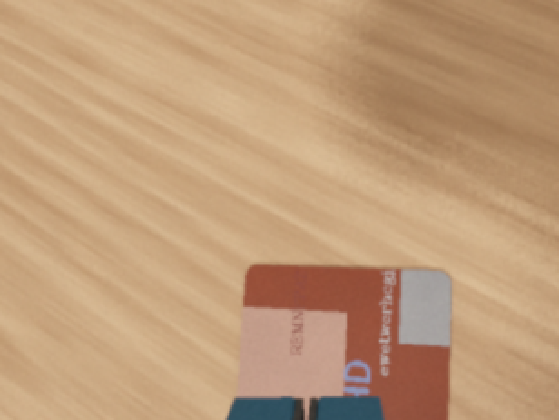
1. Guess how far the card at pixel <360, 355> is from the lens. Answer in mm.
about 204 mm
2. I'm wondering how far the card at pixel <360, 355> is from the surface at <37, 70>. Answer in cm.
about 13 cm
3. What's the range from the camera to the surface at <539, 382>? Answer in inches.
about 7 in
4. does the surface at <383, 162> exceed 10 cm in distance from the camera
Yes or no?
yes
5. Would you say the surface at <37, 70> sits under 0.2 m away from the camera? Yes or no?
no
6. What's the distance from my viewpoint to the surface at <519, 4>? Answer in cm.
about 20 cm
